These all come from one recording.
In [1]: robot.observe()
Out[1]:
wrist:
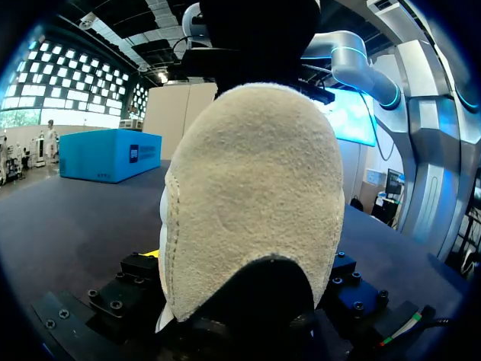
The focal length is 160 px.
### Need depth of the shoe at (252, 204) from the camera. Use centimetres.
About 4.6 centimeters.

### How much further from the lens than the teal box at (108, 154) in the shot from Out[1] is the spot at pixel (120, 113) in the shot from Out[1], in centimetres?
About 405.4 centimeters.

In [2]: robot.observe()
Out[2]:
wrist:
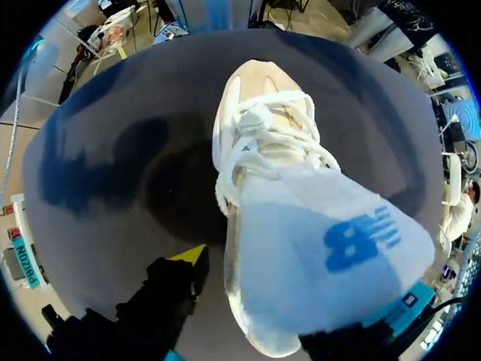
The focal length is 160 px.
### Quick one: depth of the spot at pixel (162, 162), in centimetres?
About 17.7 centimeters.

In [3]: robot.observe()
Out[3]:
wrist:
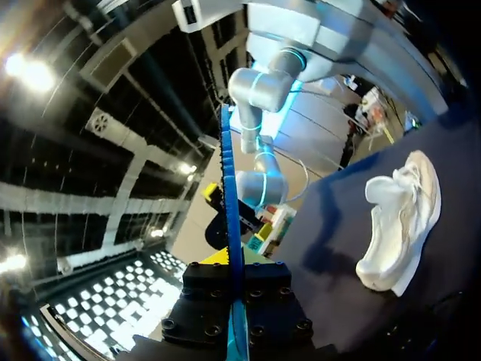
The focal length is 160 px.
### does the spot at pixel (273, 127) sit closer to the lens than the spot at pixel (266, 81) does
No.

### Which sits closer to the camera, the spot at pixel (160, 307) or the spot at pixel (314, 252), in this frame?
The spot at pixel (314, 252).

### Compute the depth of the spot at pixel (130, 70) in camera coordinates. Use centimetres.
About 283.7 centimeters.

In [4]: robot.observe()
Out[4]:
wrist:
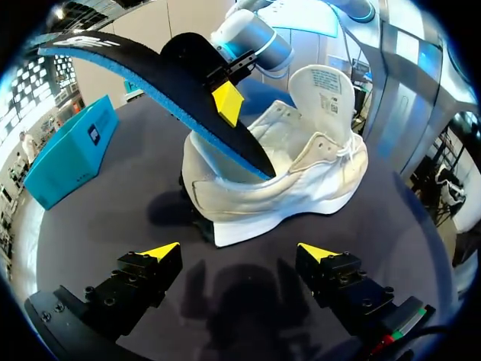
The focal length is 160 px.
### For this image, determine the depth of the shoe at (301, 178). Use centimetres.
About 13.3 centimeters.

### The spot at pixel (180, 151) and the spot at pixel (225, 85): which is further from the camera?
The spot at pixel (180, 151).

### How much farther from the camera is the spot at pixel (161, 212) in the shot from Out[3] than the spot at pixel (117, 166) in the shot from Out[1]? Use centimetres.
657.8 centimeters.

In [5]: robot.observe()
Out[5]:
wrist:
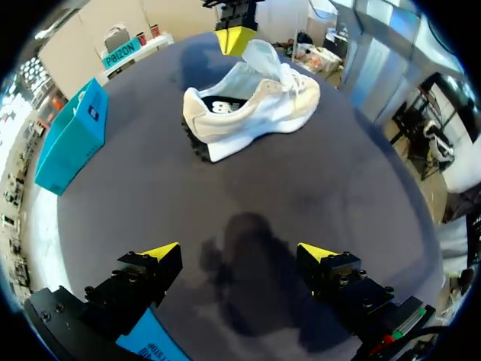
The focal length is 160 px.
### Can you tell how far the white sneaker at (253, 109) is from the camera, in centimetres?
About 20.6 centimeters.

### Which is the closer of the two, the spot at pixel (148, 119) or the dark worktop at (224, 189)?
The dark worktop at (224, 189).

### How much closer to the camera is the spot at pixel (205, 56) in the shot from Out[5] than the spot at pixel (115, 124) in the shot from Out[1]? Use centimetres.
377.6 centimeters.

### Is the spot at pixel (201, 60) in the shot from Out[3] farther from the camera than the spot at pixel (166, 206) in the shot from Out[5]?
Yes.

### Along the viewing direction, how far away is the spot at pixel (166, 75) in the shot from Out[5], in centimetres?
About 43.6 centimeters.

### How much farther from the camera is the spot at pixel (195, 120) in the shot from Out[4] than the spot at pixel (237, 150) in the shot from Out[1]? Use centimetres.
2.6 centimeters.

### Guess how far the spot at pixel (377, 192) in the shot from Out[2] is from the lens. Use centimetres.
About 19.3 centimeters.

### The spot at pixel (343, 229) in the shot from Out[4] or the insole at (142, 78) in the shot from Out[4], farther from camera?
The spot at pixel (343, 229) in the shot from Out[4].

